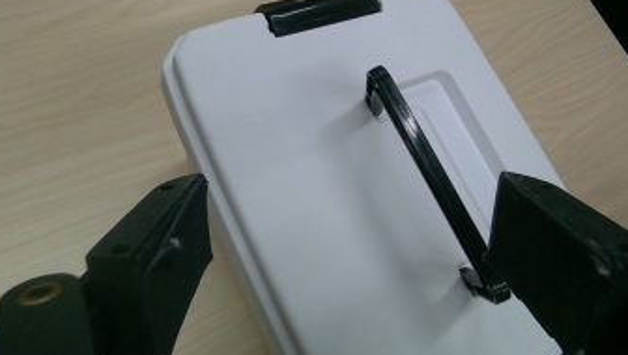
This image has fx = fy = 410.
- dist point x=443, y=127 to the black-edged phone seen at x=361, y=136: No black-edged phone visible
